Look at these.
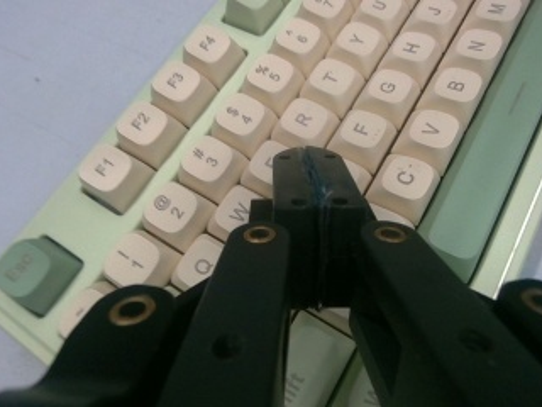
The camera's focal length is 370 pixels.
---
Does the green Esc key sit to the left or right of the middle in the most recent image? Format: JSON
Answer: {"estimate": "left"}
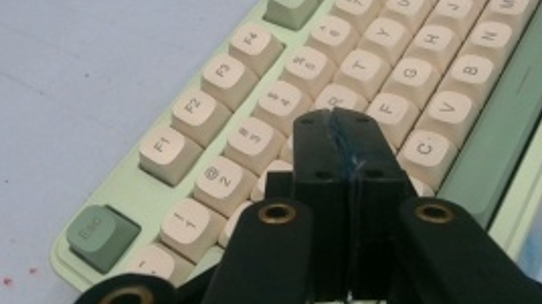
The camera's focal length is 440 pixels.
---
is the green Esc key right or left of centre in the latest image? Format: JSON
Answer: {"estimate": "left"}
